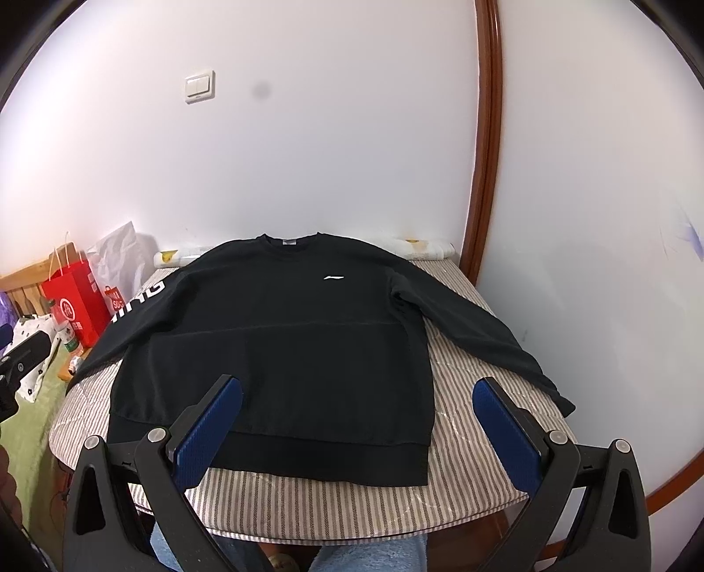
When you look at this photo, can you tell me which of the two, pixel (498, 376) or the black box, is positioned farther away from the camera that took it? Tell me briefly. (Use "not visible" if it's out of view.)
not visible
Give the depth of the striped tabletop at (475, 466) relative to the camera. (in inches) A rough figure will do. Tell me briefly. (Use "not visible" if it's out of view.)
It's roughly 10 inches from the lens.
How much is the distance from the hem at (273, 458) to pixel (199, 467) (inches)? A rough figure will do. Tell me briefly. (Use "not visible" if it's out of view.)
Looks like 10 inches.
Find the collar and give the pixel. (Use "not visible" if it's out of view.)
(288, 244)
